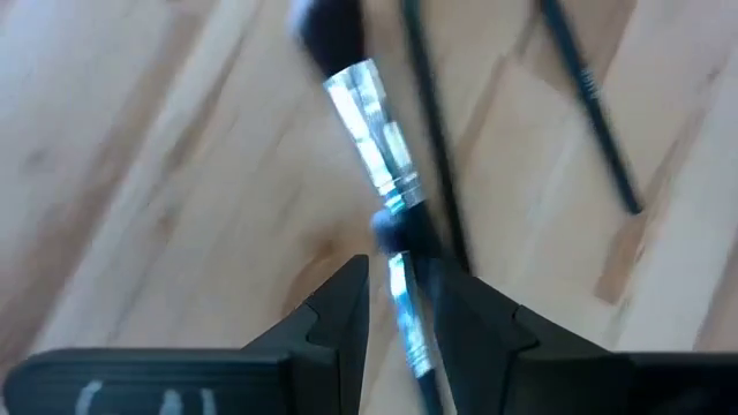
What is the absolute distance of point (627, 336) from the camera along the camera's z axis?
0.407ft

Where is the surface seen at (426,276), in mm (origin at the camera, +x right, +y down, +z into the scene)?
(16, 19, 108)

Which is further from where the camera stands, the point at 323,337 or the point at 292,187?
the point at 292,187

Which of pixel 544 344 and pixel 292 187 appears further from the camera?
pixel 292 187

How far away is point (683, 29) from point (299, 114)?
0.427 feet

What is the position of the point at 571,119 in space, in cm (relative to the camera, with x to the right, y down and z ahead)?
(6.2, -2.9, 11.6)

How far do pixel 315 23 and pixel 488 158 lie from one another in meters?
0.061

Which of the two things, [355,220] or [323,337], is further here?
[355,220]

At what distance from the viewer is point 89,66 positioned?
87mm

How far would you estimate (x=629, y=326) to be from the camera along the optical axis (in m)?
0.124

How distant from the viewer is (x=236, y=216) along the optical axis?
9.6 cm

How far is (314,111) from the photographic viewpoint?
9.9cm

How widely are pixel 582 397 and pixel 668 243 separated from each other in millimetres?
112

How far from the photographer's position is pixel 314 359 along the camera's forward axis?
3.9cm

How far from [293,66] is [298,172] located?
0.028 meters

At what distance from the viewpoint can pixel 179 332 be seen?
0.309ft

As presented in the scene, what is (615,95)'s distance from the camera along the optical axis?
0.390ft

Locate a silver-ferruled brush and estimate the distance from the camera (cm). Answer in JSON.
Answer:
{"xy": [371, 110], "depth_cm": 10.2}
